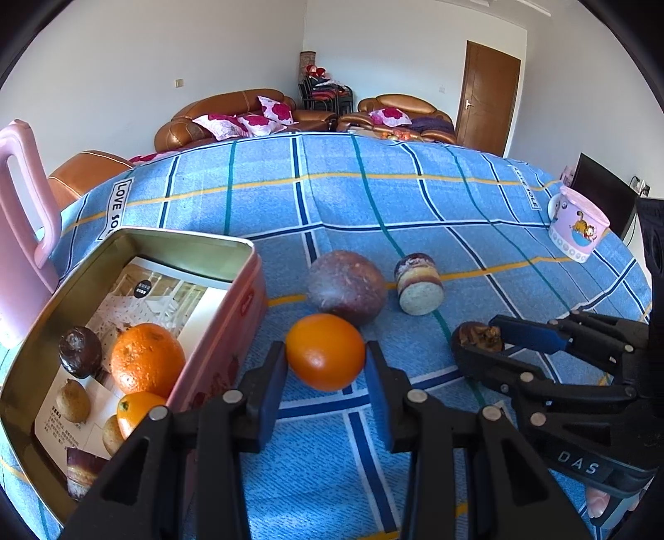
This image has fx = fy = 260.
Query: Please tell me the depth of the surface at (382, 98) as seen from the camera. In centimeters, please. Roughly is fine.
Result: The z-distance from the camera to the surface at (382, 98) is 283 centimeters.
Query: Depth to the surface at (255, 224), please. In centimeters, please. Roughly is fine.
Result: In this image, the depth of the surface at (255, 224) is roughly 23 centimeters.
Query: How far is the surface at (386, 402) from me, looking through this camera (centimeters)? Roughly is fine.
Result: From the lens, the surface at (386, 402) is about 8 centimeters away.
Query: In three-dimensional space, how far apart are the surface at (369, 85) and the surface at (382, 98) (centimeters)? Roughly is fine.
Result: From the surface at (369, 85) to the surface at (382, 98) it is 46 centimeters.
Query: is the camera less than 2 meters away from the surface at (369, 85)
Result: Nope
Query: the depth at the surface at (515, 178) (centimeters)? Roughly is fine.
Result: Measured from the camera, the surface at (515, 178) is 31 centimeters away.
